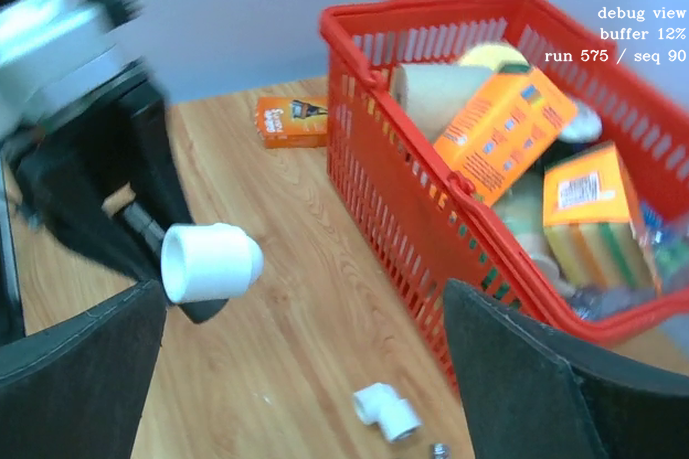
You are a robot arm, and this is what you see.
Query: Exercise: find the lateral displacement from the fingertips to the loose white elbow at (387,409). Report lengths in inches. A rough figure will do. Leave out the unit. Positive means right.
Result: 3
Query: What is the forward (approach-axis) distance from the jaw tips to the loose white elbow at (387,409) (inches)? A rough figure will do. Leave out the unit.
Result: 3
